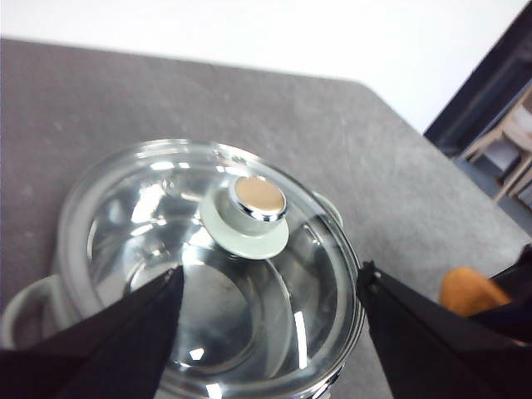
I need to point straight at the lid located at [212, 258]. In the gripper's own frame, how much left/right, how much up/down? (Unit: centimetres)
6.8 to the left / 14.0 down
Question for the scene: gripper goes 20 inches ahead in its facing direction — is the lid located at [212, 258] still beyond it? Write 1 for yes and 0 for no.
0
